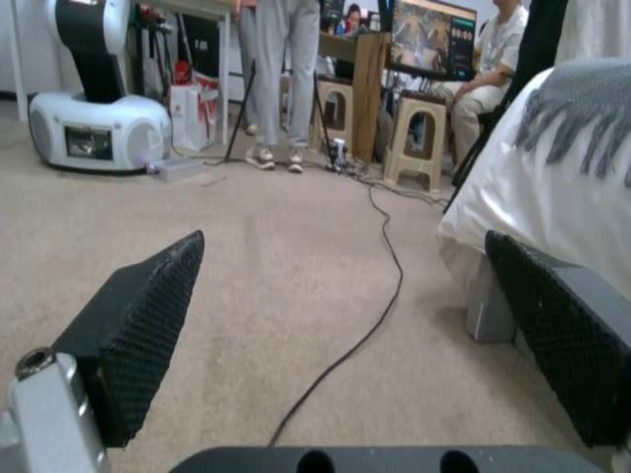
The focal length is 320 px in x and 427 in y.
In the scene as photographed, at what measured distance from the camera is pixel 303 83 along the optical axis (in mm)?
1928

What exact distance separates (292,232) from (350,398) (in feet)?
2.21

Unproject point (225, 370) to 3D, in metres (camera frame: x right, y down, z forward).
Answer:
(-0.187, 0.206, 0.643)

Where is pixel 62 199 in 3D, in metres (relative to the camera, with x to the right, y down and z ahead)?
(-0.907, -0.090, 1.130)

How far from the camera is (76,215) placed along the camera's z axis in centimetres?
104.8

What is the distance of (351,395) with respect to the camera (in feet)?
2.13

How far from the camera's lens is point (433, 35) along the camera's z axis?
2025 mm

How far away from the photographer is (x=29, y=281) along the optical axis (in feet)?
2.45

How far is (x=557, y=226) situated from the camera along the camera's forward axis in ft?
2.10

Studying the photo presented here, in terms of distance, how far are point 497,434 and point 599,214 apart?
0.36 m

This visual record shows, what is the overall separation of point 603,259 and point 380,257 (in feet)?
2.30

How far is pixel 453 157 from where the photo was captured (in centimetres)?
239.9

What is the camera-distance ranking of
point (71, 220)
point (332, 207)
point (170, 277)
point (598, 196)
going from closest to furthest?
point (170, 277), point (598, 196), point (71, 220), point (332, 207)

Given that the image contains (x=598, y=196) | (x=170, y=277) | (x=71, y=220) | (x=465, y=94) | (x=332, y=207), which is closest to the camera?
(x=170, y=277)

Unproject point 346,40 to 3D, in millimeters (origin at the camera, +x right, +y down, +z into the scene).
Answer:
(235, -1228, 2730)

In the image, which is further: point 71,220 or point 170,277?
point 71,220

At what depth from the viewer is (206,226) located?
1158 mm

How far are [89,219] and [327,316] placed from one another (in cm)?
81.7

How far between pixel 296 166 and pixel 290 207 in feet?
1.84

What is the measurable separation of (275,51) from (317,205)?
76.6 cm

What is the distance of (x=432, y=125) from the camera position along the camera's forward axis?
6.814 ft

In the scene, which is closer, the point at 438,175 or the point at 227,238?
the point at 227,238
